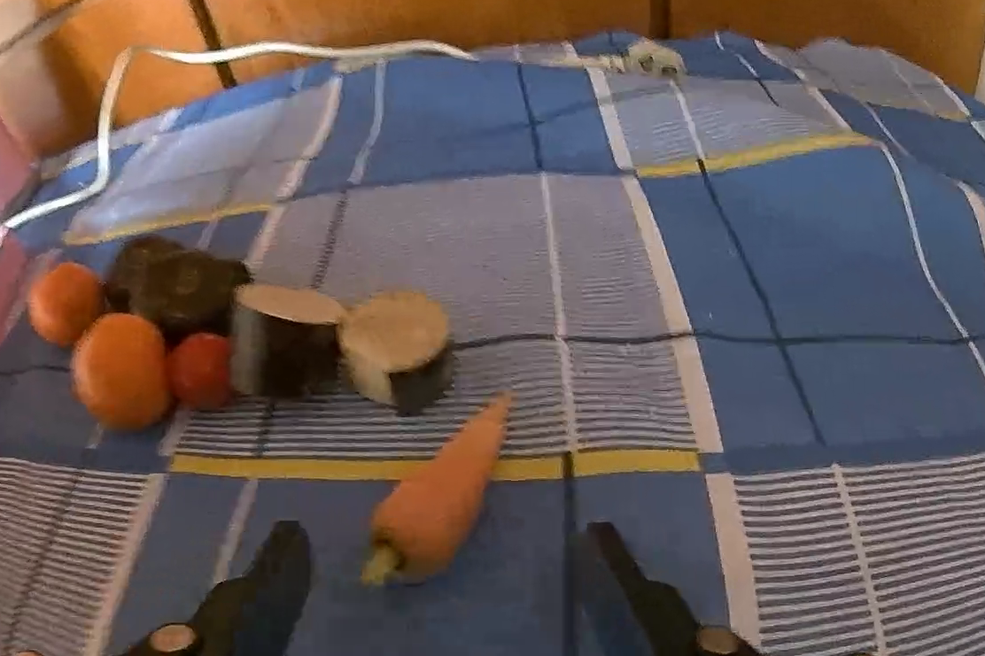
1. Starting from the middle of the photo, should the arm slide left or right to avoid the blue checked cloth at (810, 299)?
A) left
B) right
A
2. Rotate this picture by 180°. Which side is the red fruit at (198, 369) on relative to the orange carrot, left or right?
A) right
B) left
A
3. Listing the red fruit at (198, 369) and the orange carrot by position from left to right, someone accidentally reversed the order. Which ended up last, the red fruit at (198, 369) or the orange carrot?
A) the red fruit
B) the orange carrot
A
